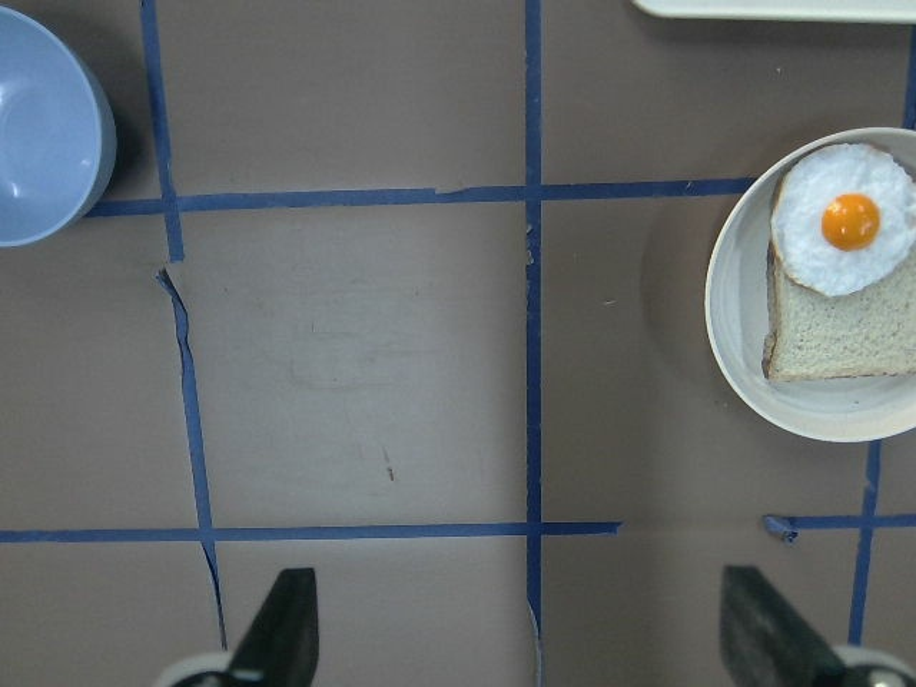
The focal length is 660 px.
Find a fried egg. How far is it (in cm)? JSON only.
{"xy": [845, 213], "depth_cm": 40.6}
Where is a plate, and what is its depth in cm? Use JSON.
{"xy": [863, 408], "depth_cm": 45.6}
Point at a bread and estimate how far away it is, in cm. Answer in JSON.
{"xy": [856, 335], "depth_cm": 43.5}
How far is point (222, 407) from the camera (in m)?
0.475
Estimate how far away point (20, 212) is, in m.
0.433
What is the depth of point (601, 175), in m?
0.436
